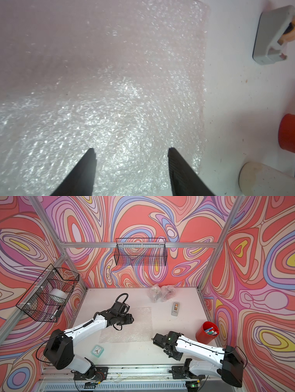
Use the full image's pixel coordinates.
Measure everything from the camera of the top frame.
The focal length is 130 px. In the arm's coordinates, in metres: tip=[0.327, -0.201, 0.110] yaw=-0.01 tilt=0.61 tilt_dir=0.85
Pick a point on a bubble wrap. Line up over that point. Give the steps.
Bubble wrap: at (105, 88)
Going straight down, the gripper lands at: (103, 120)
Offset right in the image ≈ 0.003 m
Offset up in the image ≈ 0.040 m
Image right, in the arm's axes = (cos(yaw), sin(yaw)) = (cos(-0.01), sin(-0.01)) = (1.000, -0.010)
Image up, in the arm's axes = (-sin(yaw), cos(yaw)) = (0.010, 1.000)
Move = offset right × image right + offset up × image up = 0.003 × (1.000, -0.010) + 0.040 × (0.010, 1.000) = (0.003, 0.040) m
New position = tip + move = (0.327, -0.201) + (0.003, 0.040) = (0.330, -0.161) m
Distance to move = √(0.003² + 0.040²) = 0.040 m
Lined up already (within 0.02 m)? 0.040 ≥ 0.02, so no
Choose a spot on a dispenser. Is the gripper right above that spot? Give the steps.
Dispenser: at (270, 34)
Going straight down, the gripper lands at: (103, 120)
Offset right in the image ≈ 0.363 m
Offset up in the image ≈ 0.144 m
Image right, in the arm's axes = (cos(yaw), sin(yaw)) = (cos(-0.01), sin(-0.01)) = (1.000, -0.010)
Image up, in the arm's axes = (-sin(yaw), cos(yaw)) = (0.010, 1.000)
Move = offset right × image right + offset up × image up = 0.363 × (1.000, -0.010) + 0.144 × (0.010, 1.000) = (0.364, 0.140) m
New position = tip + move = (0.327, -0.201) + (0.364, 0.140) = (0.691, -0.061) m
Distance to move = √(0.364² + 0.140²) = 0.390 m
Lined up (within 0.02 m)? 0.390 ≥ 0.02, so no
